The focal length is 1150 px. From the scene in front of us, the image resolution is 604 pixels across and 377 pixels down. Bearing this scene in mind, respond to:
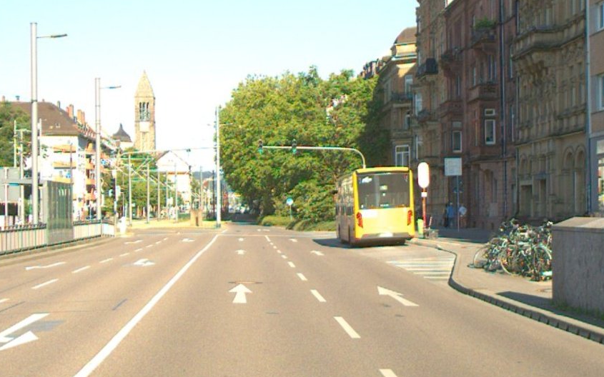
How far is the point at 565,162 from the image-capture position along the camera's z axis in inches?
2281

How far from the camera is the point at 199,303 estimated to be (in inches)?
787

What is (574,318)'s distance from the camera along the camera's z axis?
652 inches

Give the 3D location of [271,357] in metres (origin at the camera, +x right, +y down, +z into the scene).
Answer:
(-0.33, 1.77, 12.63)

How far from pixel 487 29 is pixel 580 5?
15.7m

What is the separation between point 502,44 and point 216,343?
2325 inches

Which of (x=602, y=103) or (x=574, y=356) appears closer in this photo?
(x=574, y=356)

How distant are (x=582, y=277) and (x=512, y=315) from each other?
1411 mm

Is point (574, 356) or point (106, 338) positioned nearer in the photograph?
point (574, 356)

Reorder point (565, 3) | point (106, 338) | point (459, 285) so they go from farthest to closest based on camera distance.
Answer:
point (565, 3), point (459, 285), point (106, 338)

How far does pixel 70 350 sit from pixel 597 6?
4385 centimetres

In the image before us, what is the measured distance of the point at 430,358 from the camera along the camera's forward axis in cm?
1279

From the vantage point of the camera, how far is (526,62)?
59978 millimetres

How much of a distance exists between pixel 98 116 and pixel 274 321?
51.5 m

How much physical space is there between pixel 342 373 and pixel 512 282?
13.8m

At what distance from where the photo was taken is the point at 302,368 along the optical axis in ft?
38.7

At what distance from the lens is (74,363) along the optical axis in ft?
39.7

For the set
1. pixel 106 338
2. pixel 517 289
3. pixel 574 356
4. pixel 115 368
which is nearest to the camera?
pixel 115 368

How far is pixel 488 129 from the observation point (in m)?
74.2

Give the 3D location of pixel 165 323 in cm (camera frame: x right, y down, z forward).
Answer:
(-194, 182, 1634)

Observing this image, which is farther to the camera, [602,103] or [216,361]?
[602,103]

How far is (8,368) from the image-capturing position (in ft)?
39.0

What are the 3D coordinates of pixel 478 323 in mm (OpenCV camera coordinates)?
(2587, 1893, 16964)
